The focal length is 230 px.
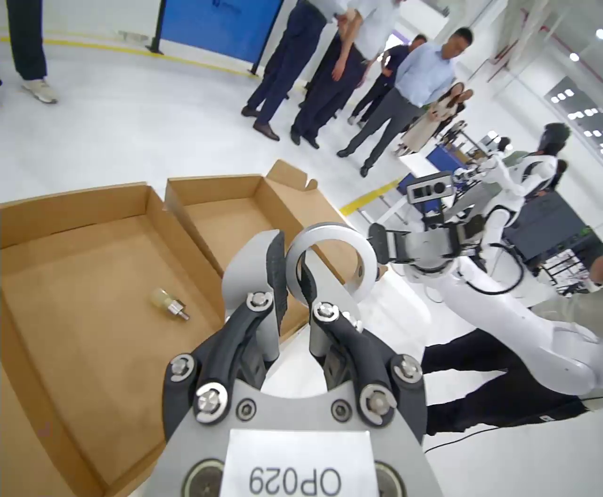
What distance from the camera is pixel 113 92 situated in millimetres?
1449

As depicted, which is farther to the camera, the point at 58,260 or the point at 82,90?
the point at 82,90

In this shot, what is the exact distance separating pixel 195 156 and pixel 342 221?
128.6 centimetres

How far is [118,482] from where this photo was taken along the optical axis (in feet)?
0.63

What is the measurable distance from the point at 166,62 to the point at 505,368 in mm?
3300

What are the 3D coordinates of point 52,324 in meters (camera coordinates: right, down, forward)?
(-0.277, 0.083, 0.240)

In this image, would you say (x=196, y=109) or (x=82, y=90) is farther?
(x=196, y=109)

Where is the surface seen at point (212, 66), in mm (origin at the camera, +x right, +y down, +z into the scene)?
(-943, -2196, 2529)

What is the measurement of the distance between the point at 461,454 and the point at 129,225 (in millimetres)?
2106

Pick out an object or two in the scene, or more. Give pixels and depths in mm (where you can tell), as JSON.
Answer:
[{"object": "metal ring", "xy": [329, 232]}, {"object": "small fitting", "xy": [170, 305], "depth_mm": 303}]

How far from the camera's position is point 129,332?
0.906ft

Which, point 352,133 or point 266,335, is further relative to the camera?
point 352,133

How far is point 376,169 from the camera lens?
3.33 m

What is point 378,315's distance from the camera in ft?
1.78

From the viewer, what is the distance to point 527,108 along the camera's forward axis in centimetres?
412.7

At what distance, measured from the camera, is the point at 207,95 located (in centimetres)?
206.7

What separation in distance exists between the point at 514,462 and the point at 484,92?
21.058 ft

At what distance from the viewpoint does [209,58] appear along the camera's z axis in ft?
8.34
